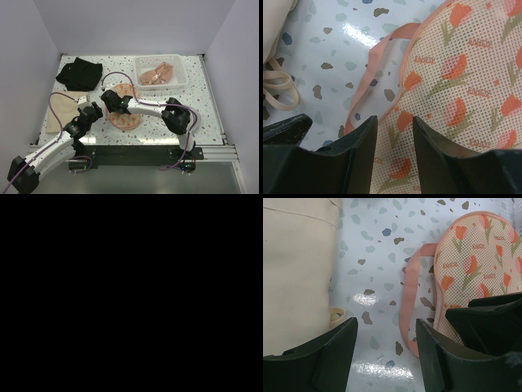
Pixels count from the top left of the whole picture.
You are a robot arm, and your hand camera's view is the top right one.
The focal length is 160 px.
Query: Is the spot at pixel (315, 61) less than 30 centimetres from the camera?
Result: yes
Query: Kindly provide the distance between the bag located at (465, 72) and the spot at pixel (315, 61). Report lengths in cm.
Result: 17.8
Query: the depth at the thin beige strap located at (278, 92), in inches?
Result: 8.0
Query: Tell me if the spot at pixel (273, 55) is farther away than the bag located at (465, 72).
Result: yes
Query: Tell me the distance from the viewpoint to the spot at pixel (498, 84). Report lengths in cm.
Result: 15.6
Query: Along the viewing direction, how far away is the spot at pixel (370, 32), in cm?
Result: 19.8
